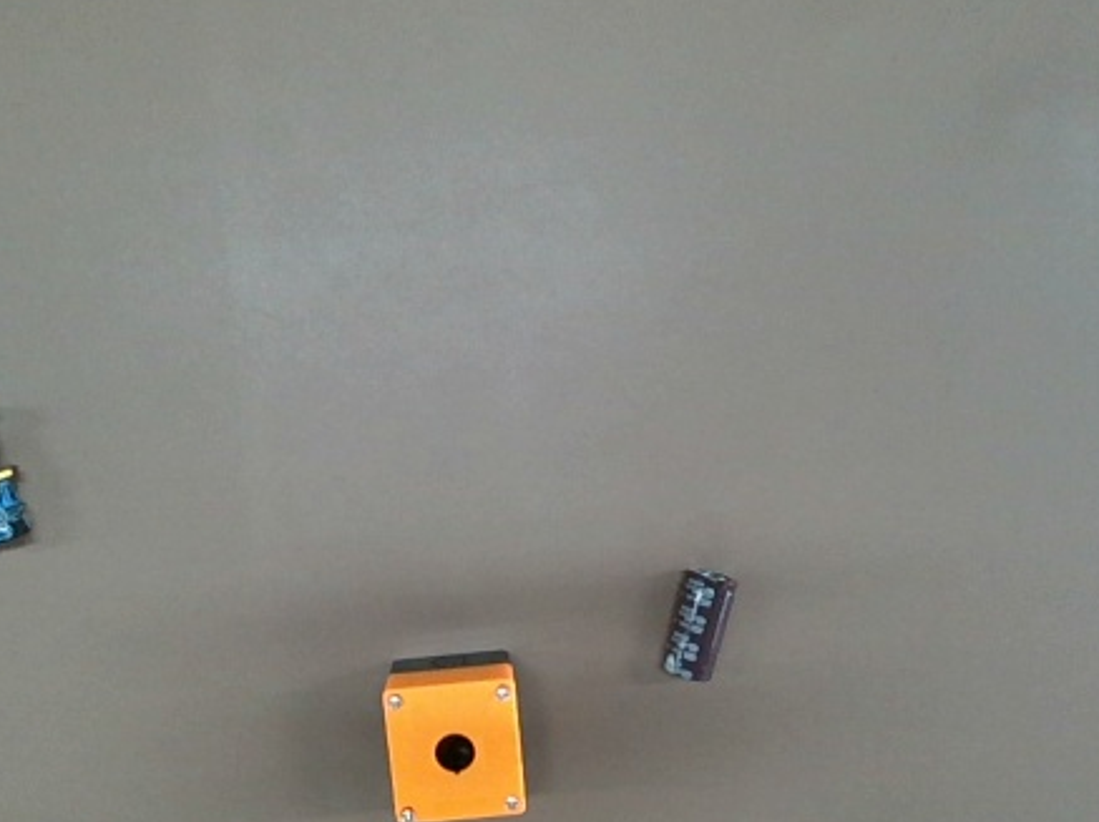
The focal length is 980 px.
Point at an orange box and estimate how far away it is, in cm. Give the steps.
Pixel: (451, 720)
Edge pixels: (389, 744), (519, 732)
Apparent size = √((519 − 389)² + (744 − 732)²) = 131 px
True size ≈ 7.1 cm
Depth = focal length × true size ÷ apparent size = 980 × 7.1 ÷ 131 = 53.1 cm
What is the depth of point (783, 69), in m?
0.540
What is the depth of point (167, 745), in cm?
59.3
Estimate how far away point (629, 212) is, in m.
0.550
